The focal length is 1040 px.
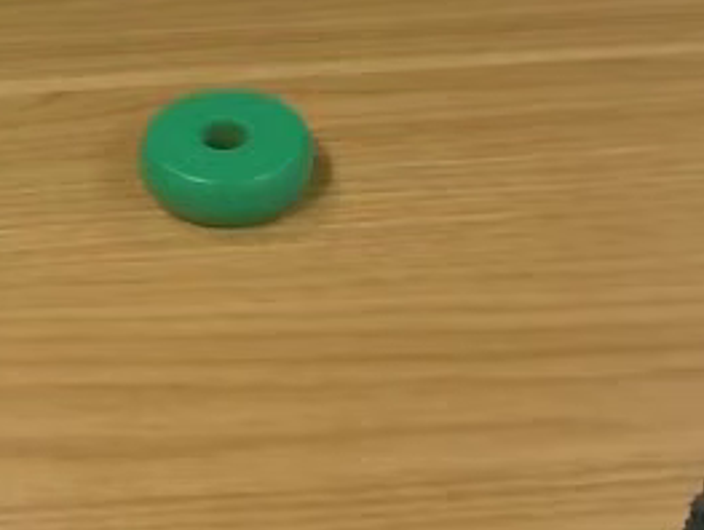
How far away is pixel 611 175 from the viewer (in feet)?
1.229

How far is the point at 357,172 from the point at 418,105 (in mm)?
50

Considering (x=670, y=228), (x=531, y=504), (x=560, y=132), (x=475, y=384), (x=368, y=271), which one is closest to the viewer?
(x=531, y=504)

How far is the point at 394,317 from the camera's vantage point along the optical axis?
1.043 feet

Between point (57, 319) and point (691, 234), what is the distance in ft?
0.667

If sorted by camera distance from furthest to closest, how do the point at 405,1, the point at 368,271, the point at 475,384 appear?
1. the point at 405,1
2. the point at 368,271
3. the point at 475,384

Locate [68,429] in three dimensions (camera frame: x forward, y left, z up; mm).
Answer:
(278, 77, -45)

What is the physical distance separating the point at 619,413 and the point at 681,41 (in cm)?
20.5

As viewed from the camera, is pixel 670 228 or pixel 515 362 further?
pixel 670 228

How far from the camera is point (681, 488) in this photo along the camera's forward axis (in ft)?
0.927

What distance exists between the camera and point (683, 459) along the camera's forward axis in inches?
11.41

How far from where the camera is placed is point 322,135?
1.254ft

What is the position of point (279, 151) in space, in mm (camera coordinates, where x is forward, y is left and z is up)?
(340, 24, 37)

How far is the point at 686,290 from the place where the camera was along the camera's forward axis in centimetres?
33.6

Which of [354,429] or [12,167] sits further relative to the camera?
[12,167]

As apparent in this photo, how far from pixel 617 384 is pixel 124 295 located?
0.143 m

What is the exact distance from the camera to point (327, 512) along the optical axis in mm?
268

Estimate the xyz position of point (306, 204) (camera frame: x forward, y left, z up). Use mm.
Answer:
(353, 16, 20)

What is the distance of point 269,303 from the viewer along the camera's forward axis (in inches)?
12.54

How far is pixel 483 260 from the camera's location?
0.339 metres

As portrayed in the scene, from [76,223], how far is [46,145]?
0.047 m

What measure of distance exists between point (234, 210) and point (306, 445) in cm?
8.7

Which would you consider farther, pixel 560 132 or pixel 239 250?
pixel 560 132
